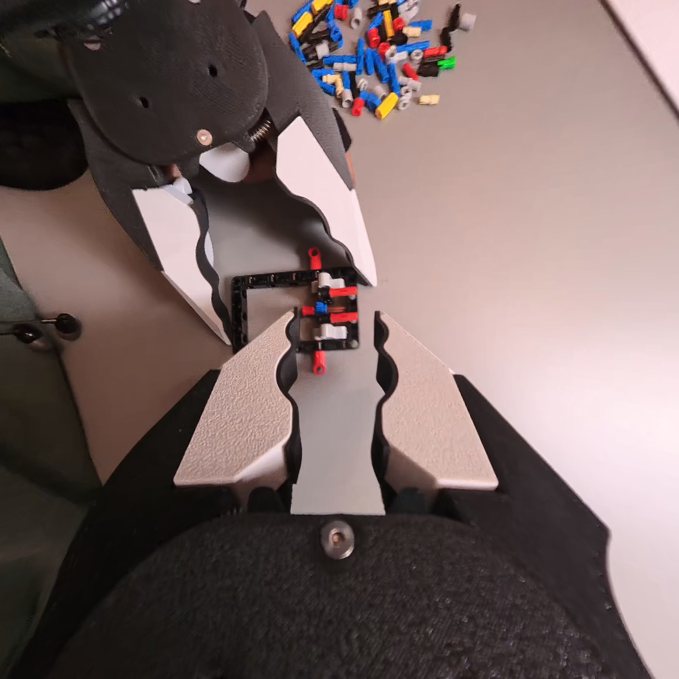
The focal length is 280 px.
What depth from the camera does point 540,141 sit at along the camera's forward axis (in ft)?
0.65

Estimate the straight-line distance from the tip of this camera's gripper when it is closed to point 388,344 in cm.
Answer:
5.2

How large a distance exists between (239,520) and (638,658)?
0.209 feet

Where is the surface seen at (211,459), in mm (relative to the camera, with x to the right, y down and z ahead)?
(-30, 28, 66)

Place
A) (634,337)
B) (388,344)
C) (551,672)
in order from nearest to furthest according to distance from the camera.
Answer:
1. (551,672)
2. (388,344)
3. (634,337)

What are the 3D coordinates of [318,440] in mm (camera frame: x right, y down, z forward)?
(-15, 70, 197)

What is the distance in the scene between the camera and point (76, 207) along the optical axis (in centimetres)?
22.5

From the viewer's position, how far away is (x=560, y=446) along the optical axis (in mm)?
183

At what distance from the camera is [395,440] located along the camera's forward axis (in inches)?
2.80

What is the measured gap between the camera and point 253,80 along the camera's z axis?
0.383 ft

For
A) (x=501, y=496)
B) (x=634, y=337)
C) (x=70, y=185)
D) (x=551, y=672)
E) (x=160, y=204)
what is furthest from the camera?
(x=70, y=185)

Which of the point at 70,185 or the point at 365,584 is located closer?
the point at 365,584

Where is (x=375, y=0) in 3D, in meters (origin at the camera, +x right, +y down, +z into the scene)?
(0.027, -0.255, 0.214)

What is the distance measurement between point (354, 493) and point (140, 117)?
22.8 centimetres

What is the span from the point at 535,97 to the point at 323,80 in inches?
5.92

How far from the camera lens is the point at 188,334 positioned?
210mm

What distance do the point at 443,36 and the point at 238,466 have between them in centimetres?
29.9

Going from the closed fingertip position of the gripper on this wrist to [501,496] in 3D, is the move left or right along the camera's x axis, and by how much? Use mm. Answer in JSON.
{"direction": "right", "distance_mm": 34}

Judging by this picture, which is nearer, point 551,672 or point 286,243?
point 551,672

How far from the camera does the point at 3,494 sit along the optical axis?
15.0cm

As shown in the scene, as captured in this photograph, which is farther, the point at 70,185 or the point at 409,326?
the point at 70,185

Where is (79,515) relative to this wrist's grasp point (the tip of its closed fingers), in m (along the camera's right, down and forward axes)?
(-0.165, 0.126, 0.028)

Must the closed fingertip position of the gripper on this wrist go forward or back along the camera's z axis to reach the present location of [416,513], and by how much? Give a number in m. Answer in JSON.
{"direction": "back", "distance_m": 0.096}

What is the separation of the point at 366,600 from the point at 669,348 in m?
0.25

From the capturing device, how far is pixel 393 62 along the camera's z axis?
0.20 meters

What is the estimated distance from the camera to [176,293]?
0.21 m

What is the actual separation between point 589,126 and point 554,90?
3.5cm
